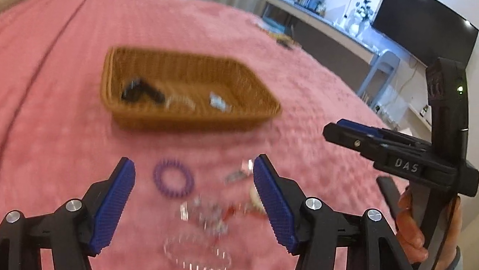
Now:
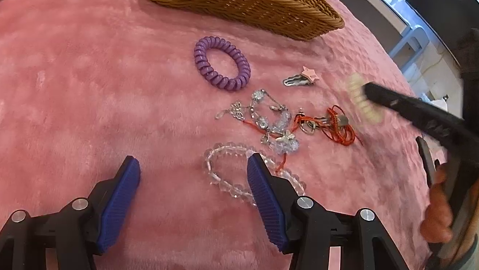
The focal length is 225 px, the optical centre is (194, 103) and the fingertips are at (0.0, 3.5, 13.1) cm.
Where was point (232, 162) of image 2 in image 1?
[181, 245]
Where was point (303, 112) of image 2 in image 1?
[235, 204]
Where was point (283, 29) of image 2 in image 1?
[227, 129]
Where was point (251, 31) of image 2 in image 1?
[200, 138]
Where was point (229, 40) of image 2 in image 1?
[179, 157]
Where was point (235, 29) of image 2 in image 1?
[185, 142]
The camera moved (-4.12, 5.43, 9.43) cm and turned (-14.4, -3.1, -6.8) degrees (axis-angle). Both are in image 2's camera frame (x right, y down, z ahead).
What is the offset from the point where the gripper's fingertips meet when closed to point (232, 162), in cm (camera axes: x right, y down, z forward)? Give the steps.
Same point in image 1: (181, 245)
Lens distortion: too large to triangulate
Depth by eye: about 13.5 cm
Right of the camera: about 2.4 cm
Down from the camera: about 3.7 cm
Offset = (right, down, depth) - fingertips = (2.4, 3.7, 13.5) - (0.0, 3.5, 13.1) = (2.4, 0.2, 0.4) cm
Between the fingers? maybe
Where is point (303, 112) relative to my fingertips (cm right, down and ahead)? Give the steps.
Same point in image 1: (235, 204)
Lens distortion: too large to triangulate
Depth by eye: about 18.8 cm
Right of the camera: about 9.9 cm
Down from the camera: about 0.8 cm
Offset = (right, down, depth) - fingertips = (9.9, 0.8, 18.8) - (0.0, 3.5, 13.1) = (9.9, -2.7, 5.7) cm
Between the fingers? no
